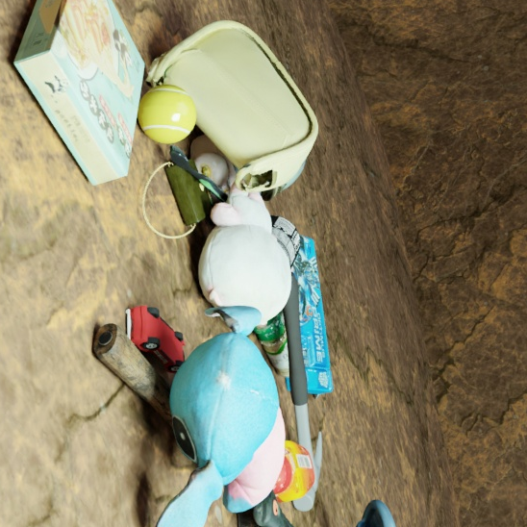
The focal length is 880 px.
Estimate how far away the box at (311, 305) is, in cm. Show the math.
Endpoints: (302, 236), (320, 393)
Real size ≈ 24.5 cm
Apparent size = sqrt((320 - 302)^2 + (393 - 236)^2) = 158 px
Distance = focal length * real size / apparent size = 880 * 24.5 / 158 = 136.5 cm
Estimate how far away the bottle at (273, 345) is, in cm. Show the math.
Endpoints: (259, 325), (287, 377)
Real size ≈ 8.1 cm
Apparent size = sqrt((287 - 259)^2 + (377 - 325)^2) = 59 px
Distance = focal length * real size / apparent size = 880 * 8.1 / 59 = 120.8 cm
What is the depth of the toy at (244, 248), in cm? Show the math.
Endpoints: (257, 192), (258, 324)
Real size ≈ 15.8 cm
Apparent size = sqrt((258 - 257)^2 + (324 - 192)^2) = 132 px
Distance = focal length * real size / apparent size = 880 * 15.8 / 132 = 105.3 cm
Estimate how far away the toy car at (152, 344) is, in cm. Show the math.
Endpoints: (126, 309), (181, 364)
Real size ≈ 7.5 cm
Apparent size = sqrt((181 - 126)^2 + (364 - 309)^2) = 78 px
Distance = focal length * real size / apparent size = 880 * 7.5 / 78 = 84.6 cm
